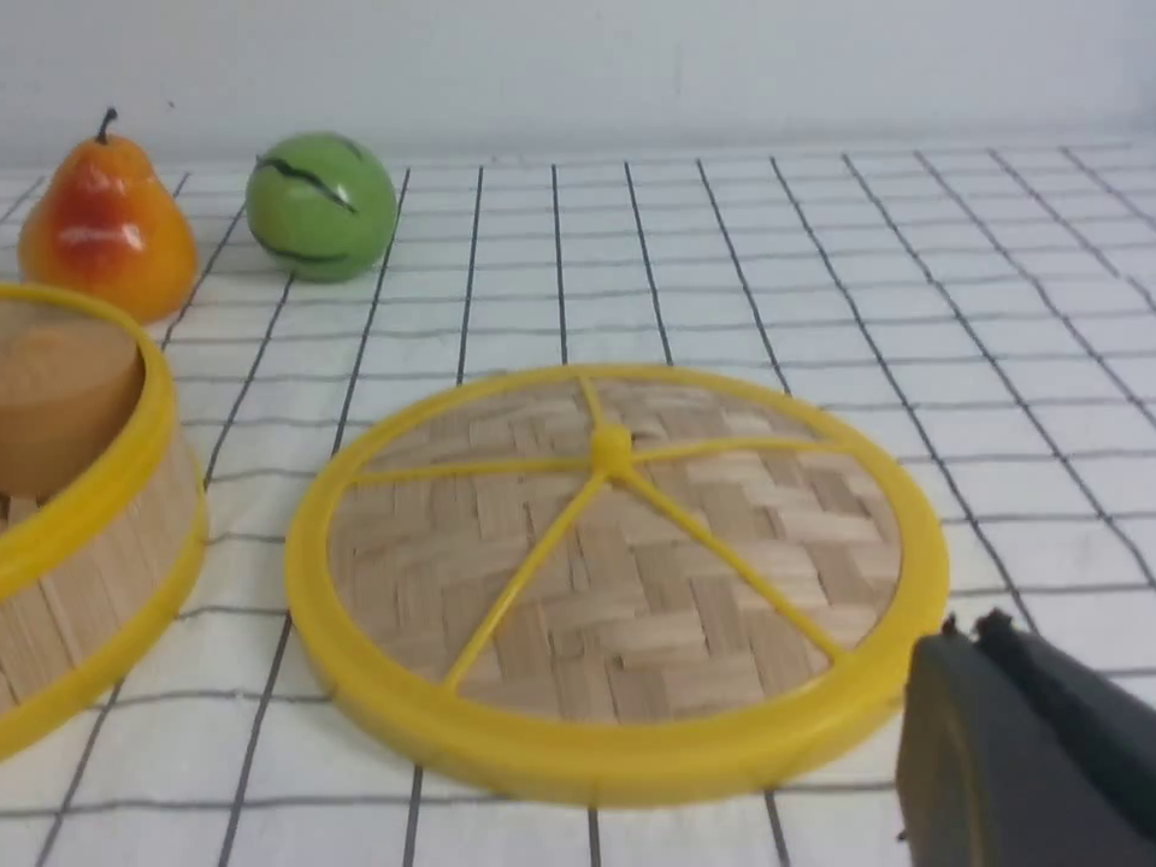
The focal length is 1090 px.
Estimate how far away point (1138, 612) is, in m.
0.36
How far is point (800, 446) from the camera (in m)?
0.40
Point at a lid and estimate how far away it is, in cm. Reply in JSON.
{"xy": [618, 578], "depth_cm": 33.2}
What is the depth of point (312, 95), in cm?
75.5
